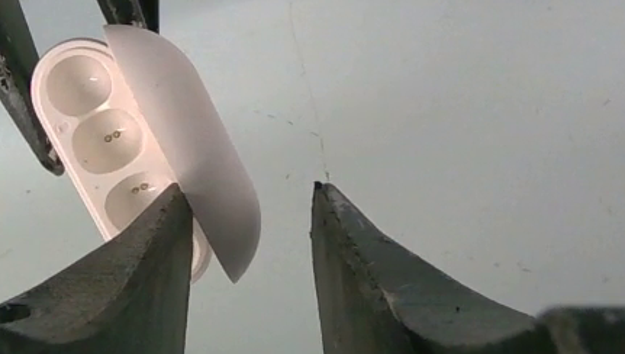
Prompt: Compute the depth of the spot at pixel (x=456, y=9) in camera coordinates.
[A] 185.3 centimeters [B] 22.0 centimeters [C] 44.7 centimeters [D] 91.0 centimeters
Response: [C] 44.7 centimeters

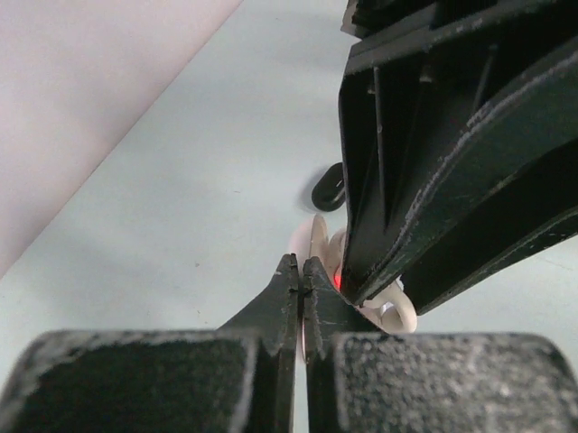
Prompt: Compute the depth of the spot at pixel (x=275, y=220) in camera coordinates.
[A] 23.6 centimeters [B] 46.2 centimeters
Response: [B] 46.2 centimeters

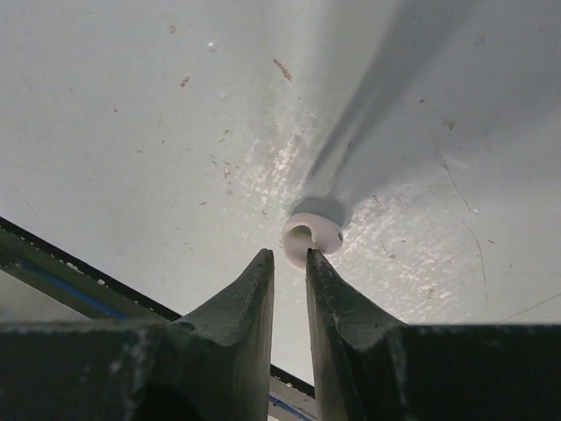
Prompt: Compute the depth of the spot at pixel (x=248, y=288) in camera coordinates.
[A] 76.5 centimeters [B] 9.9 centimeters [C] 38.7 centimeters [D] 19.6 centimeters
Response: [B] 9.9 centimeters

